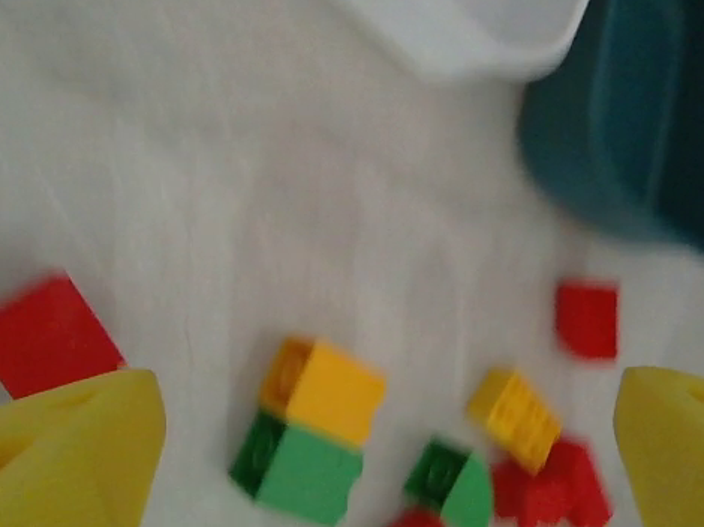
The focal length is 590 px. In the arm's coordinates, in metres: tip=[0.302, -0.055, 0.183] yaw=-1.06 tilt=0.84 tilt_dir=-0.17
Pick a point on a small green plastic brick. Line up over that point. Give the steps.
Small green plastic brick: pixel (297, 473)
Going straight down, the gripper lands at: (138, 328)
Error right in the picture ≈ 0.054 m
Error up in the picture ≈ -0.055 m
Picture right, in the arm's axes = (cos(yaw), sin(yaw)) = (cos(-1.06), sin(-1.06)) = (0.489, -0.872)
Picture up, in the arm's axes = (-sin(yaw), cos(yaw)) = (0.872, 0.489)
Move = error right × picture right + error up × picture up = 0.054 × (0.489, -0.872) + (-0.055) × (0.872, 0.489) = (-0.022, -0.074) m
New position = tip + move = (0.302, -0.055) + (-0.022, -0.074) = (0.280, -0.129) m
Distance to move = √((-0.022)² + (-0.074)²) = 0.077 m
Lined up already (within 0.02 m)? 0.077 ≥ 0.02, so no
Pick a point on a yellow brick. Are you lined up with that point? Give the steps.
Yellow brick: pixel (318, 388)
Going straight down, the gripper lands at: (138, 328)
Error right in the picture ≈ 0.062 m
Error up in the picture ≈ -0.024 m
Picture right, in the arm's axes = (cos(yaw), sin(yaw)) = (cos(-1.06), sin(-1.06)) = (0.489, -0.872)
Picture up, in the arm's axes = (-sin(yaw), cos(yaw)) = (0.872, 0.489)
Move = error right × picture right + error up × picture up = 0.062 × (0.489, -0.872) + (-0.024) × (0.872, 0.489) = (0.009, -0.066) m
New position = tip + move = (0.302, -0.055) + (0.009, -0.066) = (0.311, -0.121) m
Distance to move = √(0.009² + (-0.066)²) = 0.067 m
Lined up (within 0.02 m)? 0.067 ≥ 0.02, so no
